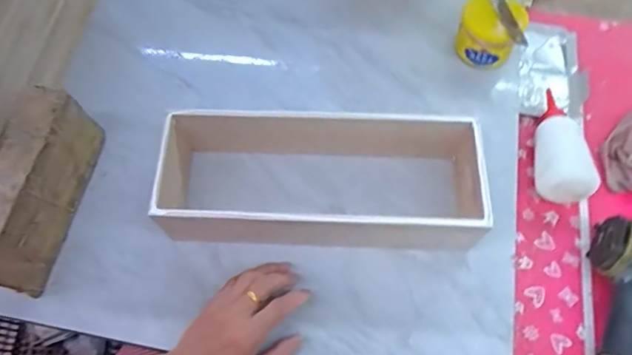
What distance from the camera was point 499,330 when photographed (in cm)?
50.0

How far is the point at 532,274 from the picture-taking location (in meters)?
0.538

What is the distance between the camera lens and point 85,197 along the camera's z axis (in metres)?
0.569

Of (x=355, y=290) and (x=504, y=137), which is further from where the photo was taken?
(x=504, y=137)

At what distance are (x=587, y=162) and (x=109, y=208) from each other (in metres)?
0.563

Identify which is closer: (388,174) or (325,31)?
(388,174)

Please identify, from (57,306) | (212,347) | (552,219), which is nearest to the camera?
(212,347)

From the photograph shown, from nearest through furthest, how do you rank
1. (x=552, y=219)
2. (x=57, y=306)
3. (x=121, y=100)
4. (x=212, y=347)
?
(x=212, y=347)
(x=57, y=306)
(x=552, y=219)
(x=121, y=100)

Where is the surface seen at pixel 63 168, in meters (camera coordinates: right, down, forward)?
(-0.280, -0.010, 0.524)

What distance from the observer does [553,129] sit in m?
0.579

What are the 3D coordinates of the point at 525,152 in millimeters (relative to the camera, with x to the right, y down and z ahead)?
(268, -32, 607)

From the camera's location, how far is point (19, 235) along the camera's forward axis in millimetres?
470

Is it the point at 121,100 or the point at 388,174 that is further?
the point at 121,100

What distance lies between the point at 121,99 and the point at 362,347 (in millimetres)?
453

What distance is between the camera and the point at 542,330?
0.514 meters

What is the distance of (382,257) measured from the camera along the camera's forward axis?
1.746ft

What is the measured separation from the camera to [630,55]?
2.257 ft

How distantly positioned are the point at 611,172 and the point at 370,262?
0.332 m

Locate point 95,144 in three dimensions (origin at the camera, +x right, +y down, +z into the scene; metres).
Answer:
(-0.268, -0.040, 0.576)

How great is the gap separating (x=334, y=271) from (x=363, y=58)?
1.002 ft

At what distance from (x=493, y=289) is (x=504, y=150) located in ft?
0.614

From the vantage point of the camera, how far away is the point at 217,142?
0.559m

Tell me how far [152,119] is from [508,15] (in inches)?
19.06
